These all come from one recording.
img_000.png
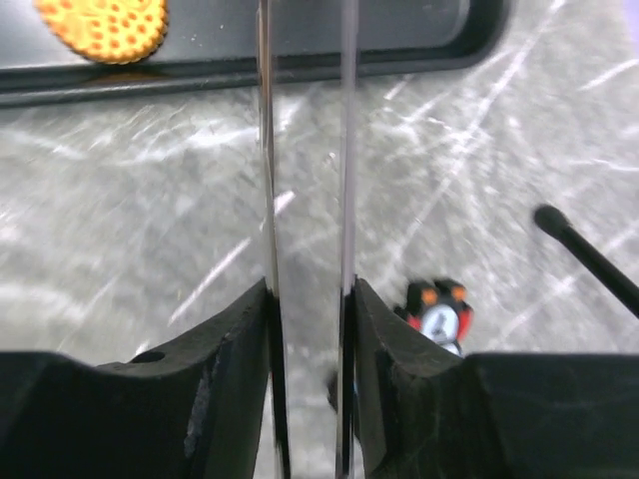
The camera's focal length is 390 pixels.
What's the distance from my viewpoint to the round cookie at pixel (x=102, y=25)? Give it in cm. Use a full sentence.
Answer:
The camera's distance to the round cookie at pixel (x=102, y=25) comes out to 15.8 cm.
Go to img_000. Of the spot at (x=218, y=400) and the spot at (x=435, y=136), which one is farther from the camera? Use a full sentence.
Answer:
As for the spot at (x=435, y=136) and the spot at (x=218, y=400), the farther away is the spot at (x=435, y=136).
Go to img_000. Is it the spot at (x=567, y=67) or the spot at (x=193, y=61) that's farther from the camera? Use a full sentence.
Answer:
Between the spot at (x=567, y=67) and the spot at (x=193, y=61), the object deeper in the scene is the spot at (x=567, y=67).
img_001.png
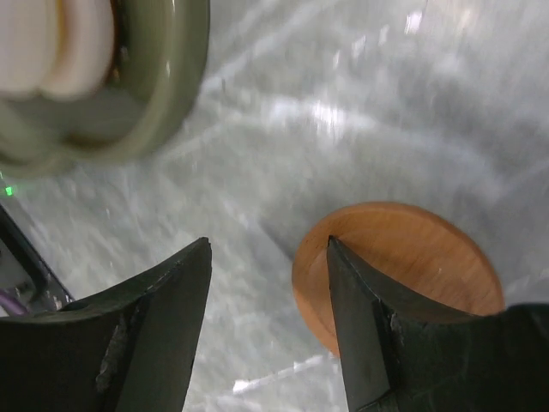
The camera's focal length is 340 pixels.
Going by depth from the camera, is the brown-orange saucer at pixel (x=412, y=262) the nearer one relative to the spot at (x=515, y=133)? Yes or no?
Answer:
No
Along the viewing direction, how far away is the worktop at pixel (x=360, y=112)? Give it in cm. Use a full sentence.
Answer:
The worktop at pixel (x=360, y=112) has a depth from the camera of 13.3 cm.
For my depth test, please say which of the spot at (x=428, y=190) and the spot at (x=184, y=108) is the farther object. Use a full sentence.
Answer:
Between the spot at (x=428, y=190) and the spot at (x=184, y=108), the object deeper in the scene is the spot at (x=184, y=108).
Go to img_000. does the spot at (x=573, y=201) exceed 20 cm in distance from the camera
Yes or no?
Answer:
Yes
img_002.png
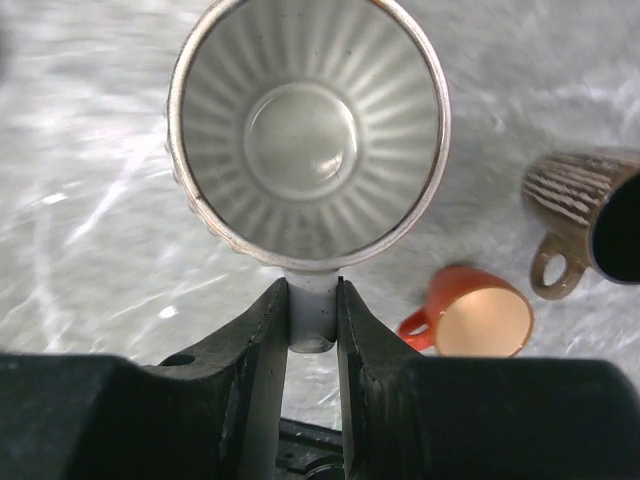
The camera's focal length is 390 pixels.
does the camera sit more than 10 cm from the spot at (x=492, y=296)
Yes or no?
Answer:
Yes
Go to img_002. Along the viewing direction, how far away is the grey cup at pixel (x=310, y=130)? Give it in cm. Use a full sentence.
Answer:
From the lens, the grey cup at pixel (x=310, y=130) is about 14.9 cm away.
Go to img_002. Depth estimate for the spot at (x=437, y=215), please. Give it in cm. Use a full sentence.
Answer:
The camera is separated from the spot at (x=437, y=215) by 27.4 cm.
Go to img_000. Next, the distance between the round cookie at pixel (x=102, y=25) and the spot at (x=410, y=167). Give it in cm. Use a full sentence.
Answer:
The straight-line distance between the round cookie at pixel (x=102, y=25) and the spot at (x=410, y=167) is 17.5 cm.
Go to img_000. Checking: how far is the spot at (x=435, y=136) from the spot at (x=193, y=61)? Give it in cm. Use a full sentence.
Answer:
The direct distance between the spot at (x=435, y=136) and the spot at (x=193, y=61) works out to 14.9 cm.
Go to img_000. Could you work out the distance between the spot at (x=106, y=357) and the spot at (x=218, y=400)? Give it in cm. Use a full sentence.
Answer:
Between the spot at (x=106, y=357) and the spot at (x=218, y=400), the distance is 15.9 cm.
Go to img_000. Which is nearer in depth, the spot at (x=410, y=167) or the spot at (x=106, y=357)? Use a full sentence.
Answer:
Weighing the spot at (x=410, y=167) against the spot at (x=106, y=357) for camera distance, the nearer is the spot at (x=106, y=357).
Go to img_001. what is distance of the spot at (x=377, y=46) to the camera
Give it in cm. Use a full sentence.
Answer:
The range from the camera to the spot at (x=377, y=46) is 12.2 cm.
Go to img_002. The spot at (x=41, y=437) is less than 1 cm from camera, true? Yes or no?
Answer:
No
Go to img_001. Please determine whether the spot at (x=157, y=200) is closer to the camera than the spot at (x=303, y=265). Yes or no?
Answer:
No
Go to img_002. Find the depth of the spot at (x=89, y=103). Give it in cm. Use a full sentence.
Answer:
Relative to the camera, the spot at (x=89, y=103) sits at a depth of 23.1 cm.
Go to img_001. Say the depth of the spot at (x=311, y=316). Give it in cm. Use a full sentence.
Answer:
The camera's distance to the spot at (x=311, y=316) comes out to 17.0 cm.
